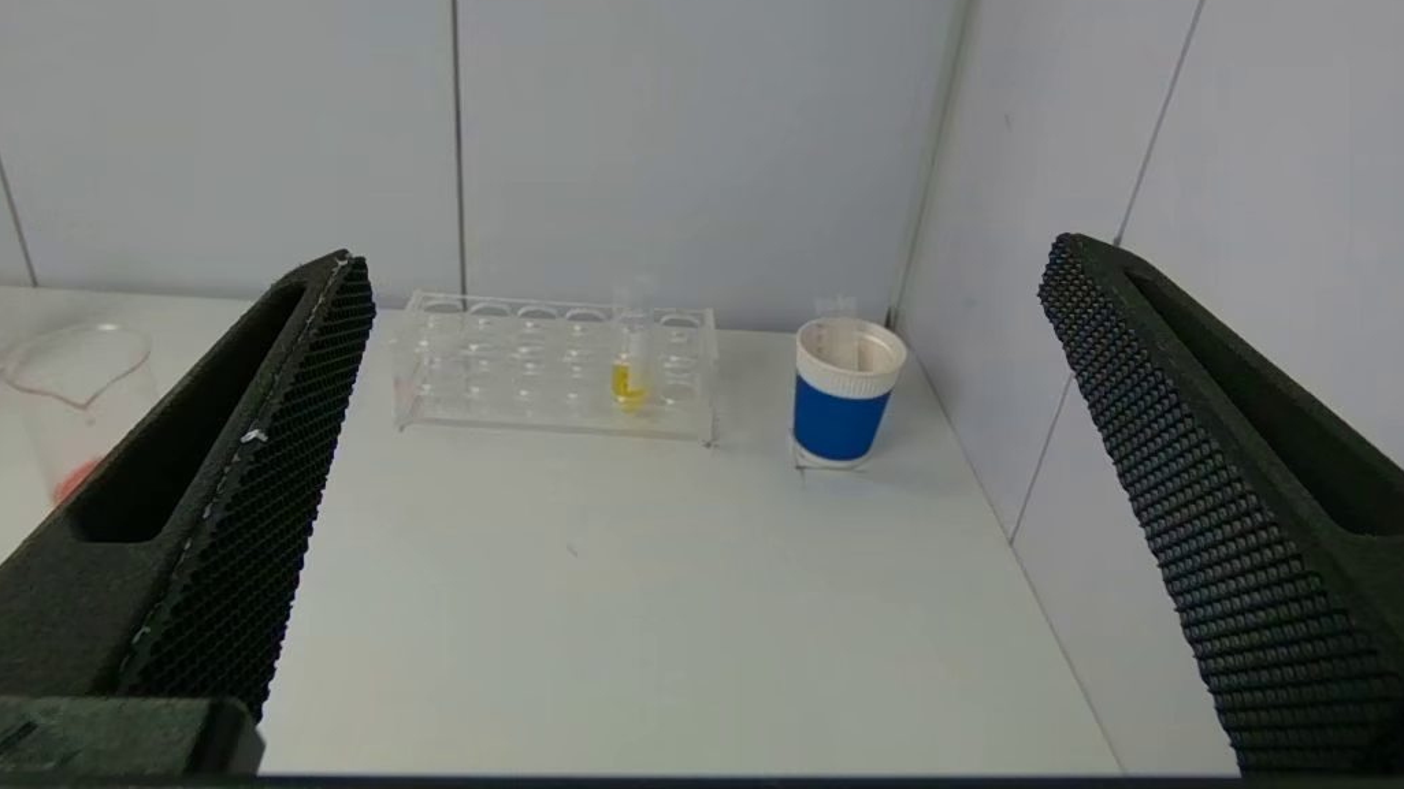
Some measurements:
Prompt: Estimate the blue cup's real width, not how big it looks in the image.
a: 0.064 m
b: 0.035 m
Response: a

Prompt: Okay, and how long is the blue cup?
a: 0.360 m
b: 0.657 m
c: 0.108 m
d: 0.198 m
Response: c

